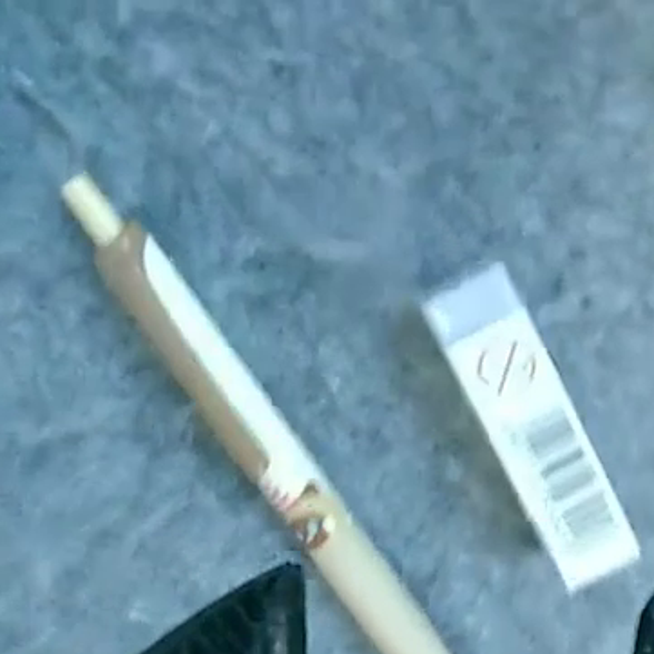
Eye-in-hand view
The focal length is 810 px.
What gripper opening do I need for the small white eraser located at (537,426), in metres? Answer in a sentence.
For the small white eraser located at (537,426), the width is 0.016 m.
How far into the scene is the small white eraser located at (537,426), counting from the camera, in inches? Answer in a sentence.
Relative to the camera, the small white eraser located at (537,426) sits at a depth of 5.8 in.
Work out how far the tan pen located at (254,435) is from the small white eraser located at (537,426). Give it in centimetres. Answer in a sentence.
From the tan pen located at (254,435) to the small white eraser located at (537,426) it is 5.2 cm.
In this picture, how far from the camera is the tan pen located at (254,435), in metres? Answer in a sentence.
In camera coordinates, the tan pen located at (254,435) has a depth of 0.152 m.
